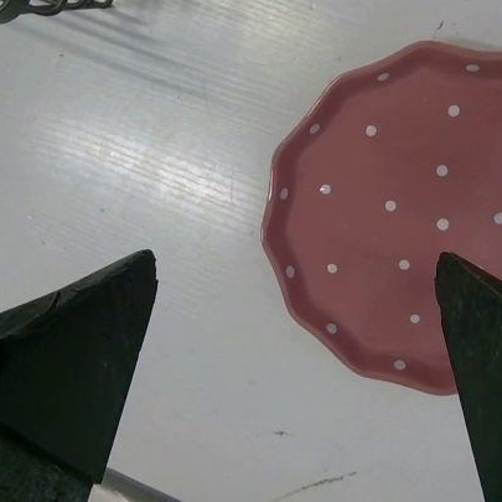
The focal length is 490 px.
Query: If this photo were mirrored side-to-side, on which side of centre would the pink plate at (x=440, y=148) be: right or left?
A. right
B. left
Result: B
Query: For someone behind the camera facing the same way, is the pink plate at (x=440, y=148) on their left-hand side?
A. yes
B. no
Result: B
